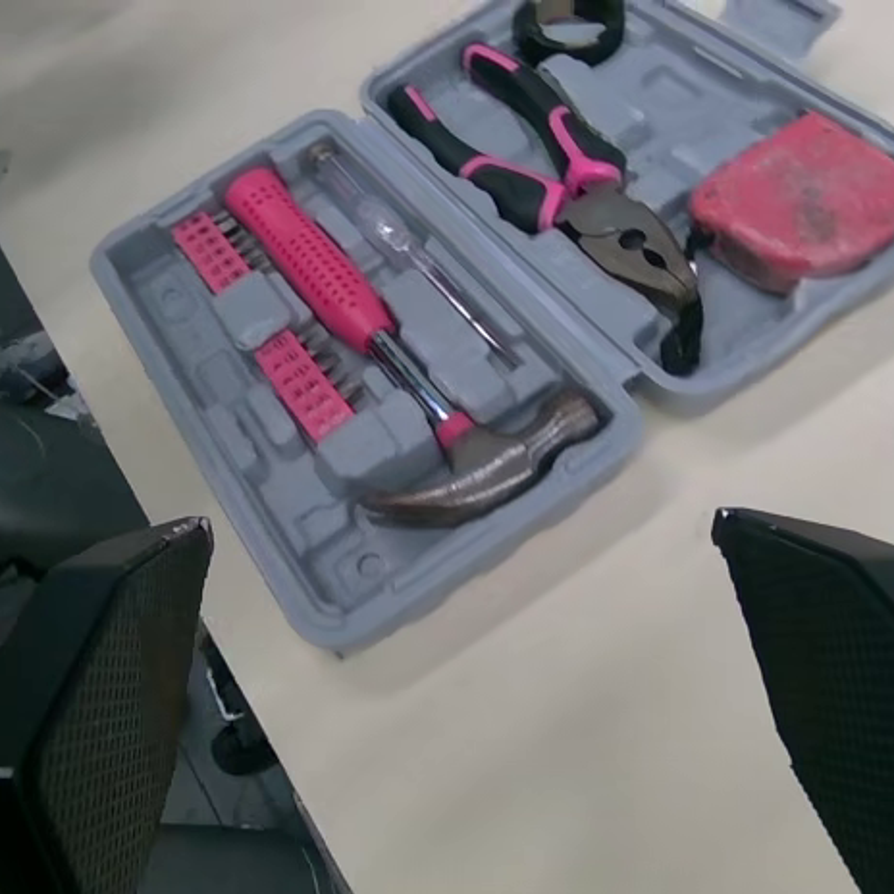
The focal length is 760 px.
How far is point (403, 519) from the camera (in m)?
0.235
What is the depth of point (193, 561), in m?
0.097
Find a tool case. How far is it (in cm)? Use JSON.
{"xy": [692, 87], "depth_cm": 29.5}
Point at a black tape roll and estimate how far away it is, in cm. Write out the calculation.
Location: (582, 49)
Endpoints: (515, 32), (623, 32)
Size in pixels = 623 - 515 = 108 px
Physical size ~ 4.4 cm
Distance = focal length * physical size / size in pixels = 760 * 4.4 / 108 = 31.0 cm
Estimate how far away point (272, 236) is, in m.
0.295
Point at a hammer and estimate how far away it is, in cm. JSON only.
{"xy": [496, 467], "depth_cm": 23.0}
